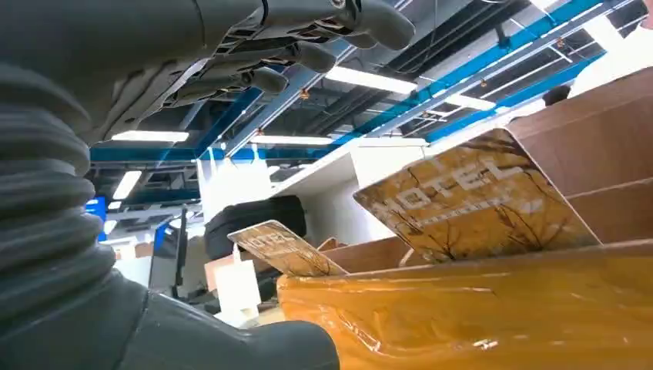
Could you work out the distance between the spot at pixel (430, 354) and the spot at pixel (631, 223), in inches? I'd say 3.2 in.
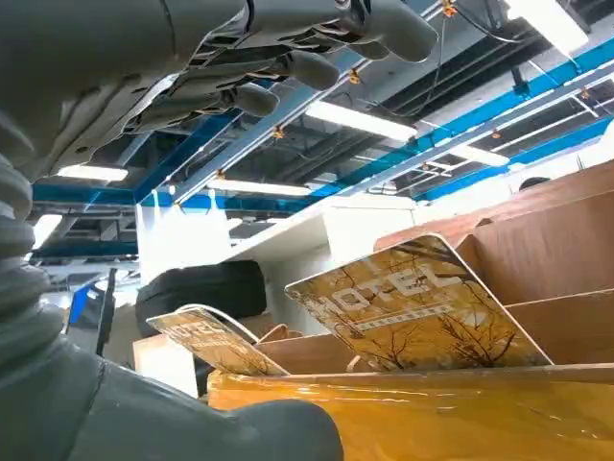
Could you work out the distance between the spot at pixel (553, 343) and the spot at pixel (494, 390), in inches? I'd say 1.3 in.
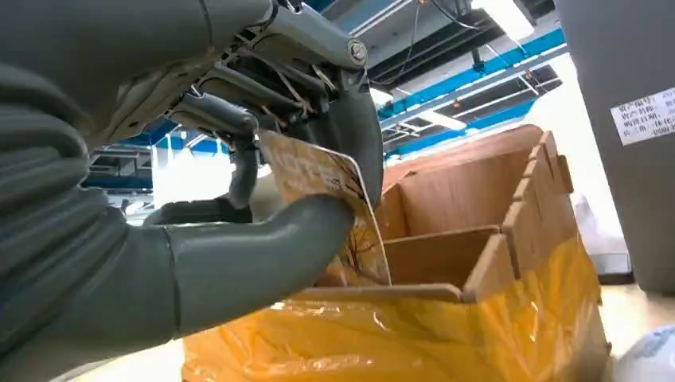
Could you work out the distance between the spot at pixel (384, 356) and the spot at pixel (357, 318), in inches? I'd say 0.5 in.
